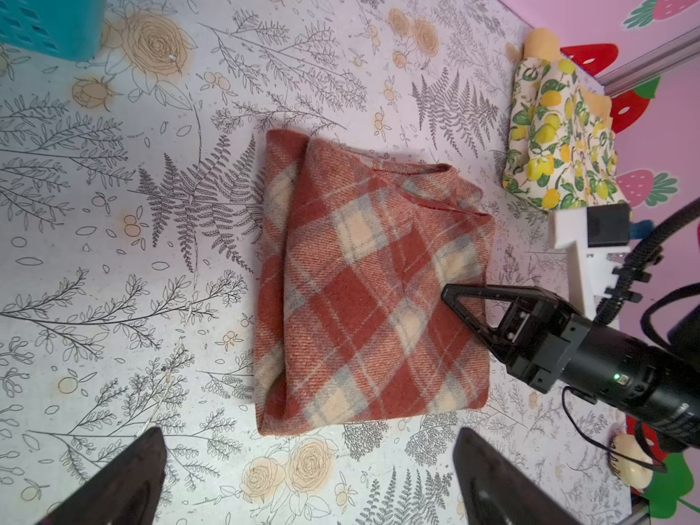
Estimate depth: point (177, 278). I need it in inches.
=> approx. 7in
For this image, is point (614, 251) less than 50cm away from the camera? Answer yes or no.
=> yes
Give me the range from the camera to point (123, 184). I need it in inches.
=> approx. 7in
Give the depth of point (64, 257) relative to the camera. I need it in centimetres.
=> approx. 15cm
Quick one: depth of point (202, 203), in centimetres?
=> approx. 20cm
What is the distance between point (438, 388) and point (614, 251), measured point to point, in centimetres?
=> approx. 17cm
